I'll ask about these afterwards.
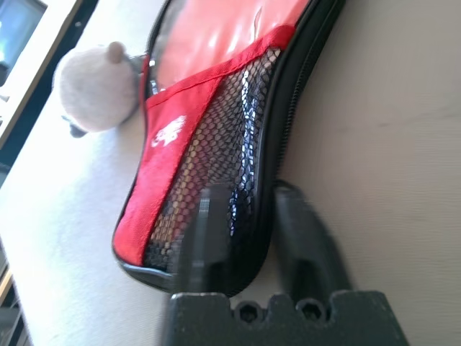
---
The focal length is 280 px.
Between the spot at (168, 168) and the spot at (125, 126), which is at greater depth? spot at (125, 126)
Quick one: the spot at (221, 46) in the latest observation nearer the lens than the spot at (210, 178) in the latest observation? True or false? false
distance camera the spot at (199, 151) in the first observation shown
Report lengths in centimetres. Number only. 15.1
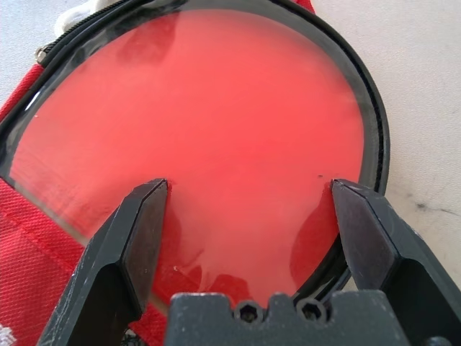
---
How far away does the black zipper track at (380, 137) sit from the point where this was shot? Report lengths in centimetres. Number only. 13.7
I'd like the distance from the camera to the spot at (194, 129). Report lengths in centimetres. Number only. 13.5
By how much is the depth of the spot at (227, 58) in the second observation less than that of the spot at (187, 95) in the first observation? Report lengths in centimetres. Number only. 3.0
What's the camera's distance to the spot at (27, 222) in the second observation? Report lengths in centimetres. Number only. 11.0
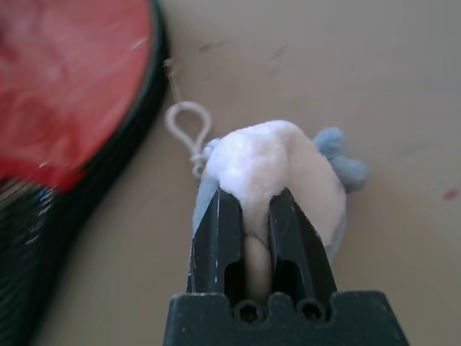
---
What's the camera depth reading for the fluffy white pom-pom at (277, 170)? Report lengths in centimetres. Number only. 10.3
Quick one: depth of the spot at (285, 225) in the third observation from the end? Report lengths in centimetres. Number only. 10.1
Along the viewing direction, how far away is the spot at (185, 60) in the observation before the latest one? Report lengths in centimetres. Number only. 14.9
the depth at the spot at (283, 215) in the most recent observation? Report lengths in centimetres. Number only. 9.3
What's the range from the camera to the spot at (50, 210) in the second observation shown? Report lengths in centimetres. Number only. 11.9
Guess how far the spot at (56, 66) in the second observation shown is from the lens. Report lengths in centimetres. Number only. 14.1
